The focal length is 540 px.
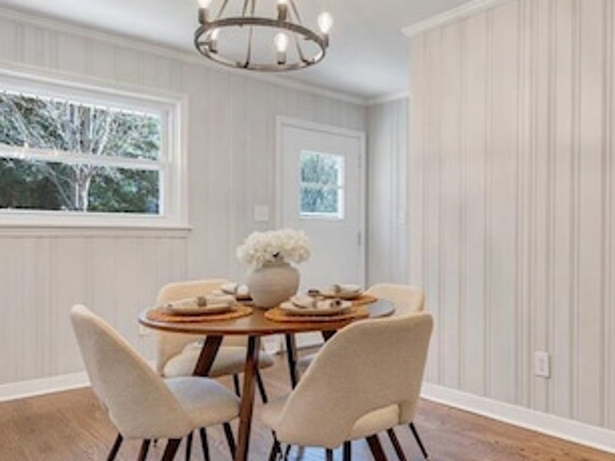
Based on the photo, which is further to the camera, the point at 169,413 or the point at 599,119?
the point at 599,119

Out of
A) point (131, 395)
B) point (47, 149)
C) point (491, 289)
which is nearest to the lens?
point (131, 395)

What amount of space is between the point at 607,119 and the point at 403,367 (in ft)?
5.55

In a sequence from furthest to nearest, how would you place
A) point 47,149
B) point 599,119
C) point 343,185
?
point 343,185
point 47,149
point 599,119

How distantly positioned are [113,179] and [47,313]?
996mm

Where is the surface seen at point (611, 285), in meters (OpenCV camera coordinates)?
(1.46, 0.26, 2.40)

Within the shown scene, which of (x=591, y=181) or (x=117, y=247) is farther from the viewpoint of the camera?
(x=117, y=247)

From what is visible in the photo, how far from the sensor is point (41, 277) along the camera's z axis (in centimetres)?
375

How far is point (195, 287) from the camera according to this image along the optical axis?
282 cm

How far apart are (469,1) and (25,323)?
334 centimetres

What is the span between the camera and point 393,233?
5.15 meters

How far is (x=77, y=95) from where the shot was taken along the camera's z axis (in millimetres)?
3936

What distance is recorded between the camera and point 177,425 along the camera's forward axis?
171 cm

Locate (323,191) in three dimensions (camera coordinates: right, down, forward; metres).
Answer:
(0.19, -0.36, 5.17)

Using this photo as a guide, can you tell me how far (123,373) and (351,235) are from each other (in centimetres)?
380

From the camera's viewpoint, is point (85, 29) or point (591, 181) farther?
point (85, 29)

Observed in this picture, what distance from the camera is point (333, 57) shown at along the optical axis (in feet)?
13.7

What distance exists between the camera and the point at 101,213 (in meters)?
4.01

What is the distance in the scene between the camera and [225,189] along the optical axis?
4488mm

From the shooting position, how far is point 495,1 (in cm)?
298

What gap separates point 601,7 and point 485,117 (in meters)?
0.81

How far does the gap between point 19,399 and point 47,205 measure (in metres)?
1.22

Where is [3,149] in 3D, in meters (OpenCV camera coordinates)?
(-1.82, -0.49, 3.68)
